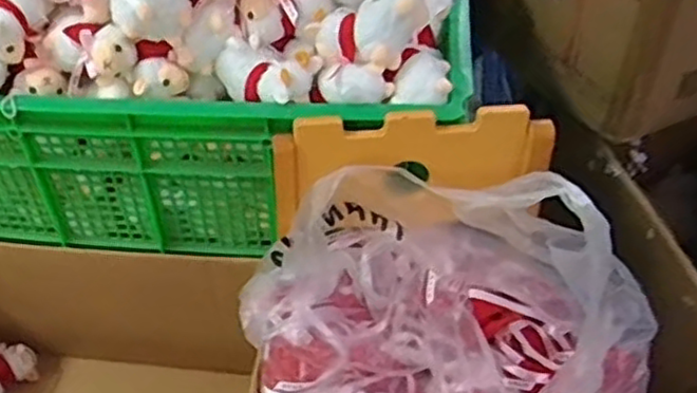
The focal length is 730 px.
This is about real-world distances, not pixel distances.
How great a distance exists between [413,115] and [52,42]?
0.409 m

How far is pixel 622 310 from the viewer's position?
71.1cm

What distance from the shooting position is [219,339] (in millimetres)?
1073

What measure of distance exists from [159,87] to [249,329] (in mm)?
292

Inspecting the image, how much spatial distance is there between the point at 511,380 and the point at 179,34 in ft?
1.670

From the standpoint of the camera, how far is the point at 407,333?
806 millimetres

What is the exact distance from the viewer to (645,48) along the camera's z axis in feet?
3.175

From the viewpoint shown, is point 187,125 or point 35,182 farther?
point 35,182

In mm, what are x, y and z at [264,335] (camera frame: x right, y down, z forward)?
(-96, 157, 805)

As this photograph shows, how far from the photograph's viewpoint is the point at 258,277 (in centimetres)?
80.8

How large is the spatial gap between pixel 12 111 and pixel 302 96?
32.3 cm

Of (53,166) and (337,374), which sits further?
(53,166)

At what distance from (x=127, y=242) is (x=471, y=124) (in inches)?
18.73

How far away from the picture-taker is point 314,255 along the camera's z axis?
747 mm

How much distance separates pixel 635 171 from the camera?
1079 mm

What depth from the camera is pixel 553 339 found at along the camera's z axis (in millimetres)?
826

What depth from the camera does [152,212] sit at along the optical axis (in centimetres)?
91.6

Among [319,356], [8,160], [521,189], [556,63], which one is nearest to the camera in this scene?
[521,189]

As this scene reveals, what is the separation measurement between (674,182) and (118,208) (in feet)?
3.216

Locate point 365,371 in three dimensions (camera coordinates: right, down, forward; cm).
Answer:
(1.5, 18.2, 75.5)

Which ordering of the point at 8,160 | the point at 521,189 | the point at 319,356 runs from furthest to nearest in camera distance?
the point at 8,160, the point at 319,356, the point at 521,189

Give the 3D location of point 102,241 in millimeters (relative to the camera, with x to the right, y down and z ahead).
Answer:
(-334, 61, 951)

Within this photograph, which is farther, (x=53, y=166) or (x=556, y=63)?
(x=556, y=63)
